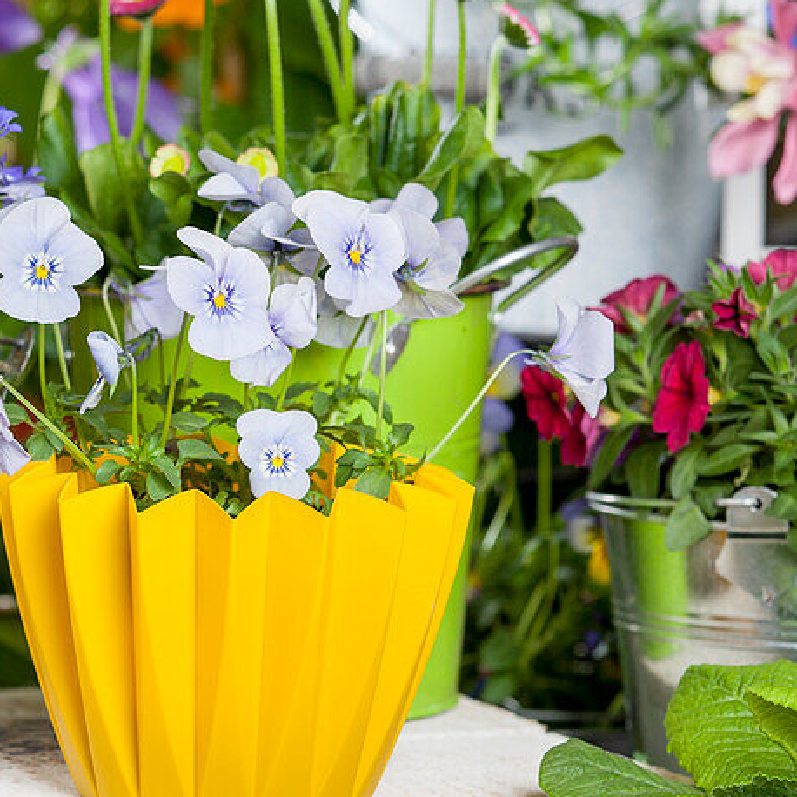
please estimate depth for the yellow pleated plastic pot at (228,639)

84.8 centimeters.

